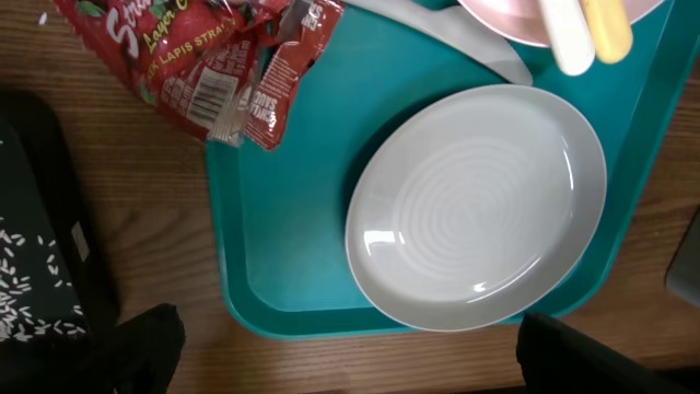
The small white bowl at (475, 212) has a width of 18.9 cm.
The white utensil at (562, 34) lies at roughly 18.8 cm from the camera.
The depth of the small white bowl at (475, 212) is 26.1 cm.
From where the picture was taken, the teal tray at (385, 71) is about 21.3 cm away.
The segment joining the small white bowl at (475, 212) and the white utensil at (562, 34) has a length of 12.4 cm.
